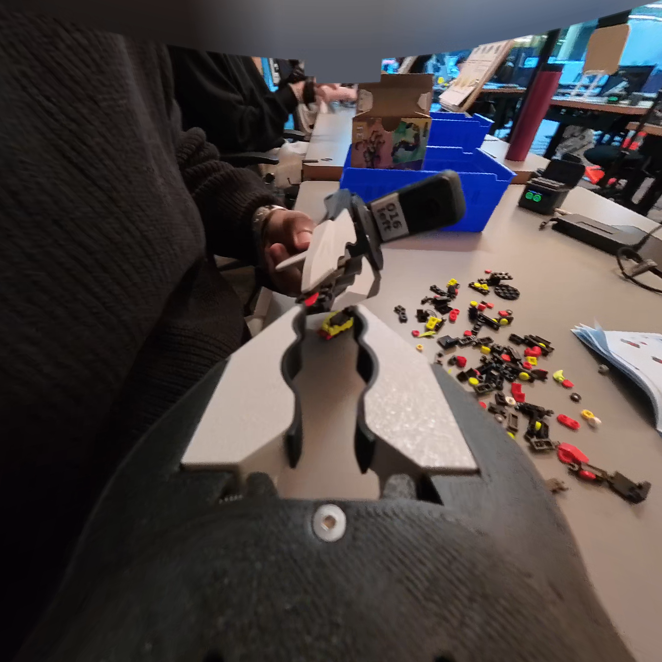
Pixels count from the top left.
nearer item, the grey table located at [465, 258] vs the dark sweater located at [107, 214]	the dark sweater
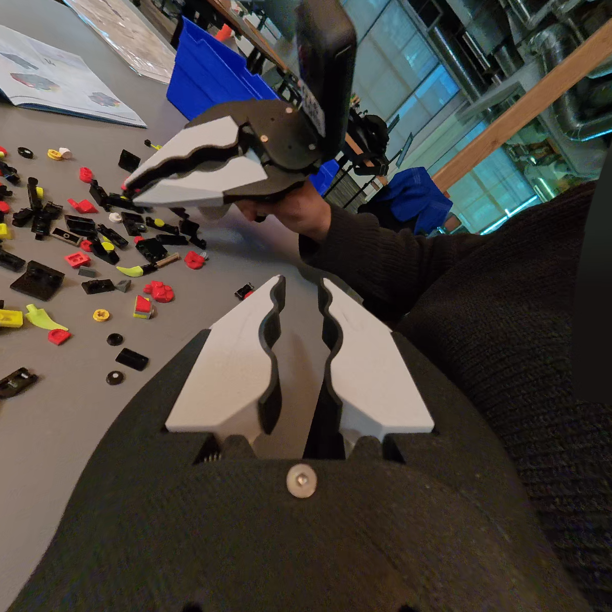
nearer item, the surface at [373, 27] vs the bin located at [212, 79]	the bin located at [212, 79]
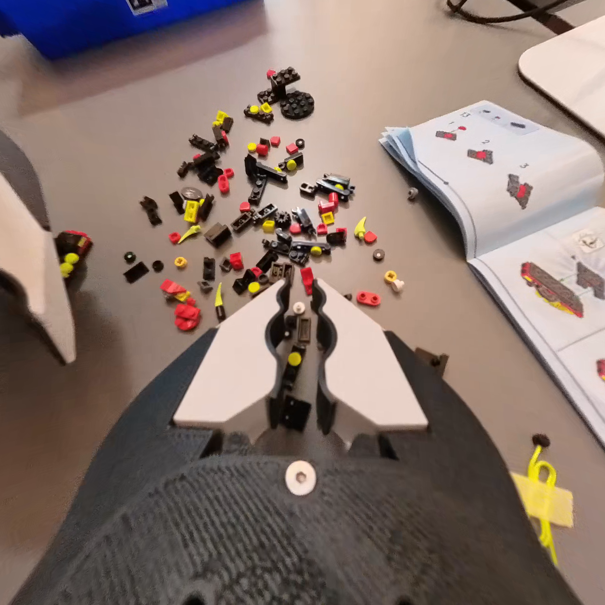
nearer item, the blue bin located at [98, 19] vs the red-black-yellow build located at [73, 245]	the red-black-yellow build
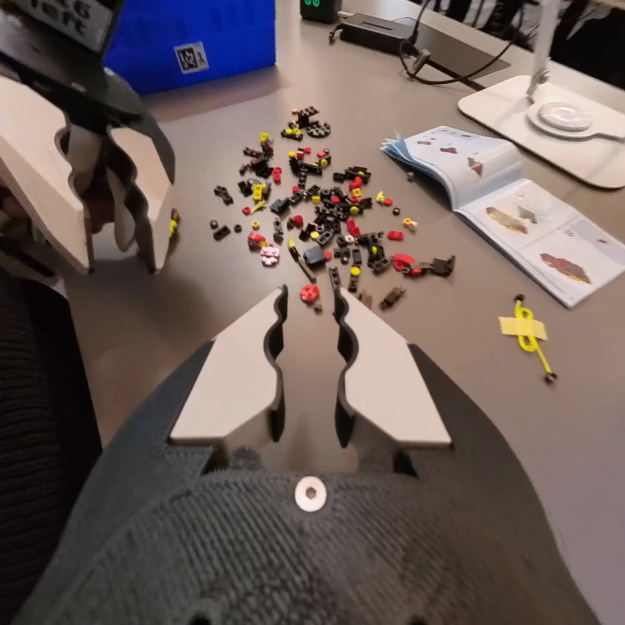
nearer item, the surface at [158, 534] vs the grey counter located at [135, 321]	the surface at [158, 534]
